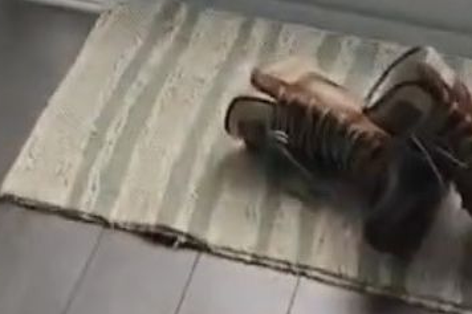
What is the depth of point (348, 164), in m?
1.871
